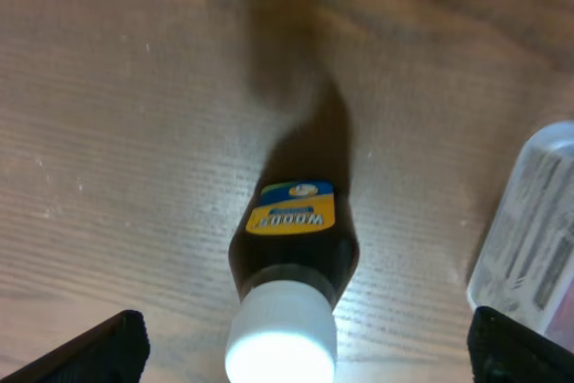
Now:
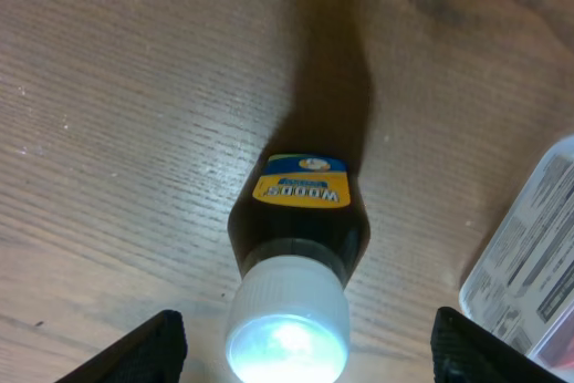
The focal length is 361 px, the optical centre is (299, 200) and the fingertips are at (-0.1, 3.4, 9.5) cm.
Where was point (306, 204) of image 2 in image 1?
[293, 230]
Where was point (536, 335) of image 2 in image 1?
[536, 324]
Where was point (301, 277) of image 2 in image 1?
[287, 299]
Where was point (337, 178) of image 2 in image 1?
[324, 201]
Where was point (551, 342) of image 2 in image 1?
[551, 329]
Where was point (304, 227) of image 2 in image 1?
[292, 252]
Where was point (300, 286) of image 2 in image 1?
[287, 308]
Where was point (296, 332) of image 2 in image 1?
[286, 350]
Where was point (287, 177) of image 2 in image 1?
[276, 207]
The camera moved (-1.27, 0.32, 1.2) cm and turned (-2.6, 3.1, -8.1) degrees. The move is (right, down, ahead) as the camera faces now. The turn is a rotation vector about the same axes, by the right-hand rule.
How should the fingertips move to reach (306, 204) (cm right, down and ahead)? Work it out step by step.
Match in image 1: (293, 230)
Lens distortion: small
Without the rotation = (293, 230) rotated by (2.6, -3.1, 8.1) degrees = (271, 211)
Shift in x = 271 - 306 = -35 px
Pixels from centre = 271 - 299 = -28 px
Depth = (focal length * move right - pixels from centre * move ahead) / shift = (361 * (-1.27) - (-28) * 1.2) / (-35) = (-458.47 - (-33.6)) / (-35) = -424.87 / (-35) = 12.1 cm
Right of the camera = (x - centre x) * depth / focal length = (306 - 299) * 12.1 / 361 = 0.2 cm
Down from the camera = (y - centre y) * depth / focal length = (204 - 200) * 12.1 / 361 = 0.1 cm
Offset = (right, down, depth) - fingertips = (0.2, 0.1, 12.1) - (-0.1, 3.4, 9.5) = (0.3, -3.3, 2.6) cm
Between the fingers? no
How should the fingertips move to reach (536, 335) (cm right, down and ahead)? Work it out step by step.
Match in image 1: (536, 324)
Lens distortion: small
Without the rotation = (536, 324) rotated by (2.6, -3.1, 8.1) degrees = (488, 332)
Shift in x = 488 - 536 = -48 px
Pixels from centre = 488 - 299 = 189 px
Depth = (focal length * move right - pixels from centre * move ahead) / shift = (361 * (-1.27) - 189 * 1.2) / (-48) = (-458.47 - 226.8) / (-48) = -685.27 / (-48) = 14.3 cm
Right of the camera: about 9.6 cm
Down from the camera: about 5.5 cm
Offset = (right, down, depth) - fingertips = (9.6, 5.5, 14.3) - (-0.1, 3.4, 9.5) = (9.7, 2.1, 4.8) cm
Between the fingers? no
